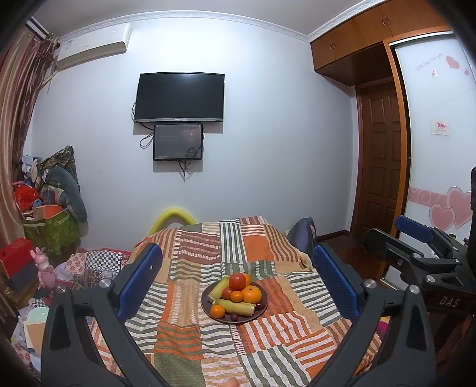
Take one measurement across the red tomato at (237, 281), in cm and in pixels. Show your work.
Real span: about 5.0 cm
Opposite edges: (228, 281), (247, 281)
Span in the image = 247 - 228 = 19 px
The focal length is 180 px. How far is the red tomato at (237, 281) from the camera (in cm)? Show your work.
Distance from the camera = focal length * real span / span in the image = 180 * 5.0 / 19 = 47.4 cm
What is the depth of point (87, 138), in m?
1.123
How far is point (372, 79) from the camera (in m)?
1.409
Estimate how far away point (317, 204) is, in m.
1.946
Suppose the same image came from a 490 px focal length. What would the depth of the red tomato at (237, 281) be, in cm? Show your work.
Distance from the camera = focal length * real span / span in the image = 490 * 5.0 / 19 = 128.9 cm
